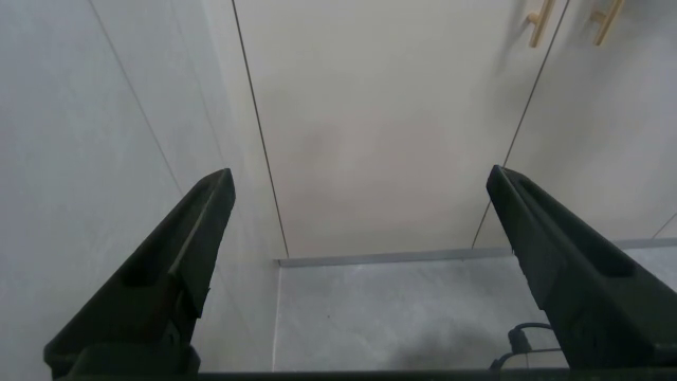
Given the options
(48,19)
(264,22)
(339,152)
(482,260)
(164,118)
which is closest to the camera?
(48,19)

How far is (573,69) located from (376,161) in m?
0.289

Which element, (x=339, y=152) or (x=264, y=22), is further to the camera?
(x=339, y=152)

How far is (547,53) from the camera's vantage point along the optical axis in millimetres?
434

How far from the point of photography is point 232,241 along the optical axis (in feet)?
1.451

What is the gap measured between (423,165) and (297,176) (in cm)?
19.9

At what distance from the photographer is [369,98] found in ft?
1.502

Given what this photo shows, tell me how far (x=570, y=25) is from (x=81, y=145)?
507mm

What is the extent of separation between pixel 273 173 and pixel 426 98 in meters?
0.248

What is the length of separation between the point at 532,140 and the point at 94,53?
1.809 feet

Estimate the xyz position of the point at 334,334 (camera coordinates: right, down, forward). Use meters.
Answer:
(-0.005, 0.283, 0.691)

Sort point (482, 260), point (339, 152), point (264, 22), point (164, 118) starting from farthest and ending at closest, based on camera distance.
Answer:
point (482, 260) → point (339, 152) → point (264, 22) → point (164, 118)

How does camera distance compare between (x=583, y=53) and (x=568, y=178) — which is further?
(x=568, y=178)

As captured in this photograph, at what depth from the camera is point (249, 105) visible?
0.451 metres

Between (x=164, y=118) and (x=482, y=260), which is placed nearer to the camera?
(x=164, y=118)

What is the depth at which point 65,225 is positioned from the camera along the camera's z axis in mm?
161

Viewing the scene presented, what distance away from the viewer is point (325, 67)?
422mm

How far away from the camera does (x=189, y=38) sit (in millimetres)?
309

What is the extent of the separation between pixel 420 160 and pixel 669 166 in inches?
17.36

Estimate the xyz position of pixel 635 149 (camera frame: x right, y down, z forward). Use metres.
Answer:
(0.484, -0.071, 0.555)

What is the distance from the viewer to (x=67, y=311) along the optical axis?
16.0 centimetres

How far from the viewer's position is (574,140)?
0.533 metres

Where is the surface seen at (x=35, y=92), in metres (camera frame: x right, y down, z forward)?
(-0.129, -0.043, 0.147)
